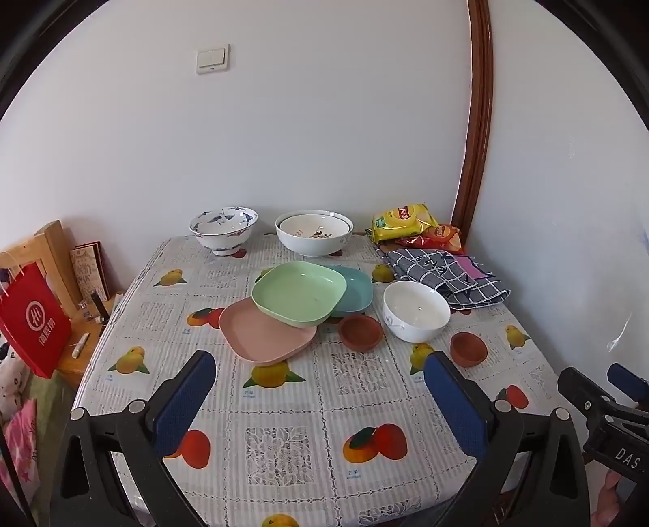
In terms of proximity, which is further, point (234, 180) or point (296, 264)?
point (234, 180)

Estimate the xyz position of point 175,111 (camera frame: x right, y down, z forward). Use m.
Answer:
(-0.396, -0.465, 0.472)

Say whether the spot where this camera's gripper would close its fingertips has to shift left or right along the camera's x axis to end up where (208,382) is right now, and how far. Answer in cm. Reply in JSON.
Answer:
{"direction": "left", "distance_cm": 4.9}

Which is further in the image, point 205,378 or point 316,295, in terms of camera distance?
point 316,295

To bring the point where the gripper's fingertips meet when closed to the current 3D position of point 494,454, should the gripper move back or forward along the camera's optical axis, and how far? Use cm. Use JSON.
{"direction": "back", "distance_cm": 8.5}

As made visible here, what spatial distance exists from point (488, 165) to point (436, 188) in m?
0.21

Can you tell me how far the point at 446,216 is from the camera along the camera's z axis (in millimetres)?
794

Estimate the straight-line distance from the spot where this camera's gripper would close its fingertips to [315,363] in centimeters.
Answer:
24.5

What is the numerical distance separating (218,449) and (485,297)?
567 millimetres

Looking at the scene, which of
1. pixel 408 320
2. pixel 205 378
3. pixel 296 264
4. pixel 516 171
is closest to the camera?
pixel 205 378

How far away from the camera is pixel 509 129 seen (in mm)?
477

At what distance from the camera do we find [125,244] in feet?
2.13

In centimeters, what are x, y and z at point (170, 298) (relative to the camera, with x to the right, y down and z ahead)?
(-30.7, 3.4, 44.5)

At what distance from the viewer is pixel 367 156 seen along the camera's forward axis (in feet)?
2.13

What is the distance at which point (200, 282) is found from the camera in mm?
497

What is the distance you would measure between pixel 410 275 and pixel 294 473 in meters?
0.41

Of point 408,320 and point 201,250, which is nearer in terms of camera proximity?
point 408,320

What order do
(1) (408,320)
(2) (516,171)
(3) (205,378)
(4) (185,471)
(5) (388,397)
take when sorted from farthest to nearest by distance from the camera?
(2) (516,171)
(1) (408,320)
(5) (388,397)
(4) (185,471)
(3) (205,378)

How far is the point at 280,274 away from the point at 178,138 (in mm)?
501

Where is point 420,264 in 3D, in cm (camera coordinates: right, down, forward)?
(23.0, -4.1, 54.3)

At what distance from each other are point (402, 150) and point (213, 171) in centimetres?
55.4

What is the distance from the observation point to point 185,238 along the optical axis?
2.177ft

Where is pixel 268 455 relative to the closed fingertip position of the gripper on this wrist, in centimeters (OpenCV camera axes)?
(-6.1, 16.9, 10.7)

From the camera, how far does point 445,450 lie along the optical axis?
0.24 metres

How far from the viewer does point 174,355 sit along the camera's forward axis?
0.34 metres

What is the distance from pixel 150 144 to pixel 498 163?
3.424 feet

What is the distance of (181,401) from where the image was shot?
0.07 meters
